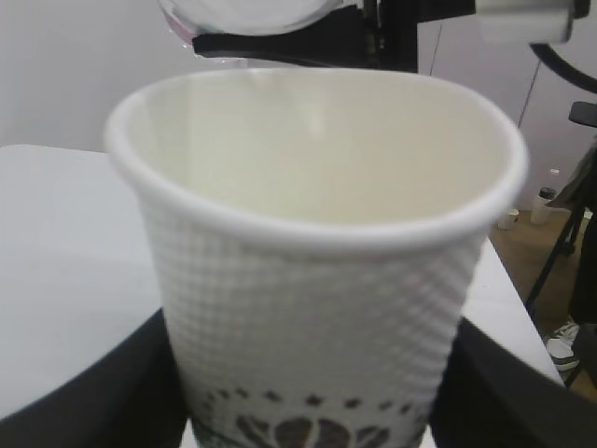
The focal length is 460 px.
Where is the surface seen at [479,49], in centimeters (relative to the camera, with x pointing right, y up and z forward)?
(58.6, 51.4, 149.6)

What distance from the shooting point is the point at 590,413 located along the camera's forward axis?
0.065 meters

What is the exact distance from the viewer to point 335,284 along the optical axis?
0.058 m

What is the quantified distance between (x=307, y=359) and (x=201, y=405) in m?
0.030

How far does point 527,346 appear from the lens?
35.3 centimetres

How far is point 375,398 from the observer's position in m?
0.074

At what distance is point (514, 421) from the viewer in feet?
0.219

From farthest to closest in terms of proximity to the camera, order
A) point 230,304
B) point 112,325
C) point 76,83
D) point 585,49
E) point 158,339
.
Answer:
point 585,49 → point 76,83 → point 112,325 → point 158,339 → point 230,304

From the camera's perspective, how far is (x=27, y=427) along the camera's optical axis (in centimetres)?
6.3

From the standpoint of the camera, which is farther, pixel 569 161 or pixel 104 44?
pixel 569 161

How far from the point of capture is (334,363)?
0.067 meters

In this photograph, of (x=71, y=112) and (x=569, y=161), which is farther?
(x=569, y=161)

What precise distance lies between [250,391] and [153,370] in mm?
18

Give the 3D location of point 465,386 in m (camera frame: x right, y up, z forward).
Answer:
(0.029, -0.031, 0.080)

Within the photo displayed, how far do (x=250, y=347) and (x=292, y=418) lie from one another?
0.017 meters

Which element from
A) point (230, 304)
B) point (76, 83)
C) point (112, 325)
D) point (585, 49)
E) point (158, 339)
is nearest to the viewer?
point (230, 304)

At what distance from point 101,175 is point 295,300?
558mm

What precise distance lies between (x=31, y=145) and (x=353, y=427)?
2.257 ft

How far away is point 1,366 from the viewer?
0.987 ft

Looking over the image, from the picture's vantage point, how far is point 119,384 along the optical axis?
0.238 ft

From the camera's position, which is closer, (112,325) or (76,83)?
(112,325)

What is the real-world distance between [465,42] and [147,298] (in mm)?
1425

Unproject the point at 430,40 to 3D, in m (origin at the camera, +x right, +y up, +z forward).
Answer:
(0.422, 0.540, 1.480)
